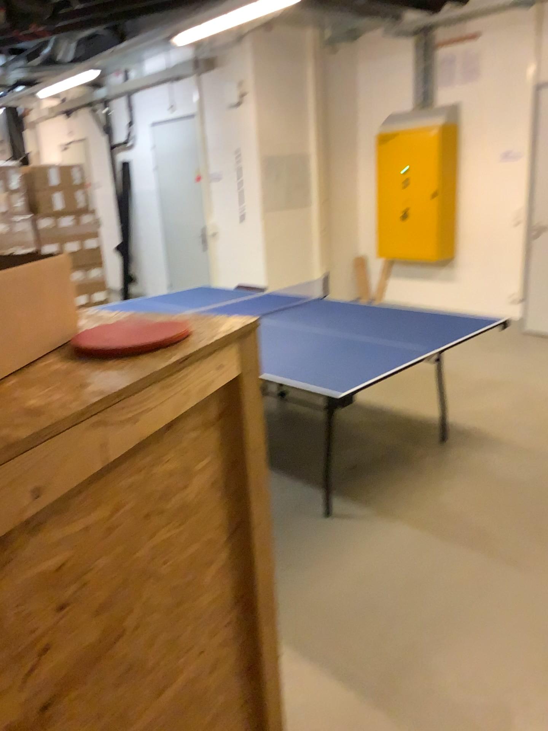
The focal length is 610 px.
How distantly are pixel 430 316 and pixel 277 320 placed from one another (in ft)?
2.96

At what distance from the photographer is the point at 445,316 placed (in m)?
3.51

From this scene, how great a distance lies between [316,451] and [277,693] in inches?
100

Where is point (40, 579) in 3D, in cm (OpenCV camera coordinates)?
(-23, 22, 60)

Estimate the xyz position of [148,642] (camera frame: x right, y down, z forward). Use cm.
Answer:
(-16, 36, 76)

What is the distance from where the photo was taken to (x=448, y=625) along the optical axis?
2197 mm

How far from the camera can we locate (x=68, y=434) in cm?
60

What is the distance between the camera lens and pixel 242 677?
1014 mm

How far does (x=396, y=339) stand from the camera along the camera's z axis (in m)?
3.12

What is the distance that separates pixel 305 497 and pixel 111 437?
258cm

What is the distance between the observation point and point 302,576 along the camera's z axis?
2504 millimetres

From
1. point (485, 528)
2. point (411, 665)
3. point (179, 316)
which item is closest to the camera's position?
point (179, 316)

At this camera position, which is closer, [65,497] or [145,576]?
[65,497]

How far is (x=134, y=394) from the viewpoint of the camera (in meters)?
0.68

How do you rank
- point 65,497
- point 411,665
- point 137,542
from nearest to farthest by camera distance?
point 65,497, point 137,542, point 411,665

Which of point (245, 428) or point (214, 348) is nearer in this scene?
point (214, 348)

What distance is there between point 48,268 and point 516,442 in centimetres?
327

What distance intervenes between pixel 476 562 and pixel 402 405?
1.74 m

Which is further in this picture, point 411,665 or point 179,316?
point 411,665

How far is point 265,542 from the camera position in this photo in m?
1.03

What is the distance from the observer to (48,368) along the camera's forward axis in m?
0.75

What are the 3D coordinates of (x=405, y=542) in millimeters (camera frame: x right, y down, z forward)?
(588, 821, 2699)

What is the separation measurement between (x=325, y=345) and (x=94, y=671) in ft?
8.03
